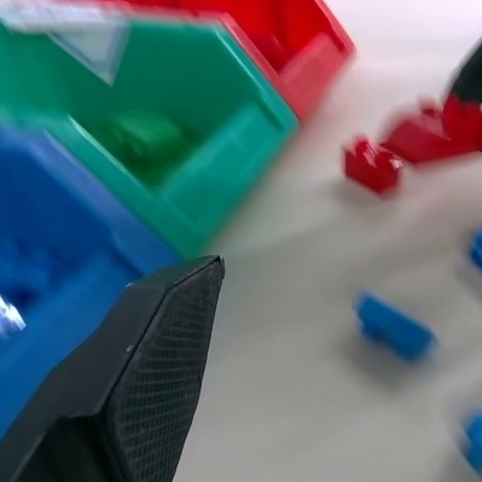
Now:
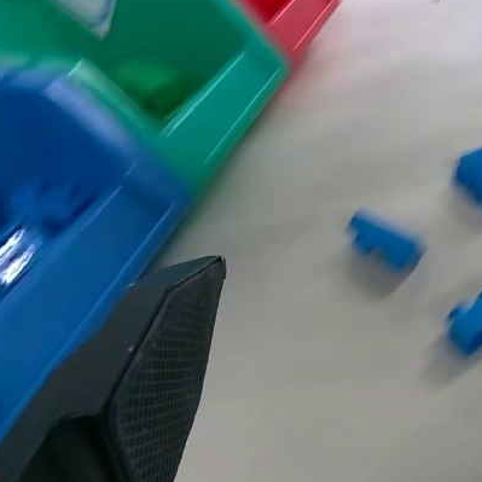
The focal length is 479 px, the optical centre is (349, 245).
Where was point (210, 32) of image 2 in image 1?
[218, 86]
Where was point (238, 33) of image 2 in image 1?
[246, 89]
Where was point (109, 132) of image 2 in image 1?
[97, 200]
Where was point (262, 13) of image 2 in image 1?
[271, 65]
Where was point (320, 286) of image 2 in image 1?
[320, 376]
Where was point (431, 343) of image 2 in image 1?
[443, 454]
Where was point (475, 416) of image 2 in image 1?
out of view
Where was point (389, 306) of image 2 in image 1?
[396, 404]
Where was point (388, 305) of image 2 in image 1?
[395, 402]
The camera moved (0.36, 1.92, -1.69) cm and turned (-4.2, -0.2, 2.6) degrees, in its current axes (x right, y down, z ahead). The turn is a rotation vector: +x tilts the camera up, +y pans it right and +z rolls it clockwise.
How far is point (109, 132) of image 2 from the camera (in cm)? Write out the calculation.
In image 1: (97, 200)
Lens distortion: small
Without the rotation = (97, 200) rotated by (4.2, 0.2, -2.6) degrees = (94, 176)
Disparity in y = 176 - 132 = 44 px
Pixels from centre = 176 - 245 = -69 px
Depth = (focal length · move down - pixels from centre · move ahead) / disparity = (479 · 1.92 - (-69) · (-1.69)) / 44 = (919.68 - 116.61) / 44 = 803.07 / 44 = 18.3 cm
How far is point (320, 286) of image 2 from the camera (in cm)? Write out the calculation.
In image 1: (320, 376)
Lens distortion: small
Without the rotation = (320, 376) rotated by (4.2, 0.2, -2.6) degrees = (327, 340)
Disparity in y = 340 - 286 = 54 px
Pixels from centre = 340 - 245 = 95 px
Depth = (focal length · move down - pixels from centre · move ahead) / disparity = (479 · 1.92 - 95 · (-1.69)) / 54 = (919.68 - (-160.55)) / 54 = 1080.23 / 54 = 20.0 cm
